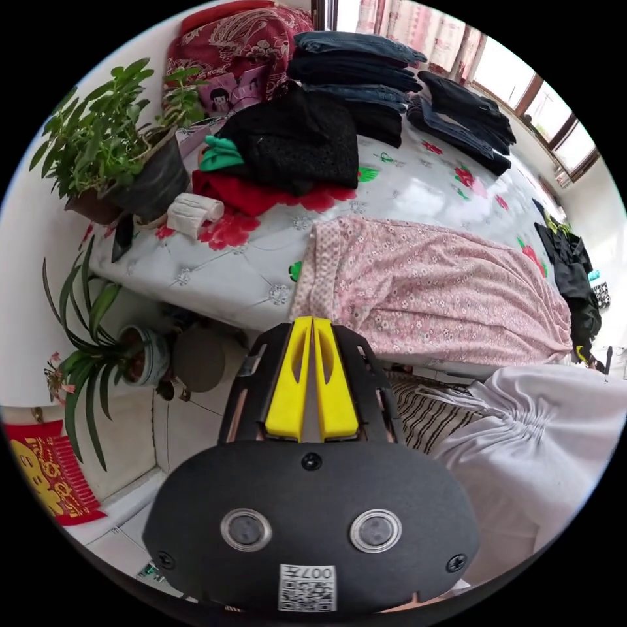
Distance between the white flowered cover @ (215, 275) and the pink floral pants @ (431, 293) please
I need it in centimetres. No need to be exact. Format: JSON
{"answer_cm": 37}

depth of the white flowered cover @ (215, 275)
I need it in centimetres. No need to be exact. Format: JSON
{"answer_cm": 28}

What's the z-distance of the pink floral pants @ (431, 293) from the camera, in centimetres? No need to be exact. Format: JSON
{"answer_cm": 27}

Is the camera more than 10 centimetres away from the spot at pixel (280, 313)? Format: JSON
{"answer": true}

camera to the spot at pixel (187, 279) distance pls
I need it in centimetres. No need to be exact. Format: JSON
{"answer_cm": 28}

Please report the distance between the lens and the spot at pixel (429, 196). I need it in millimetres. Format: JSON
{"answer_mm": 335}

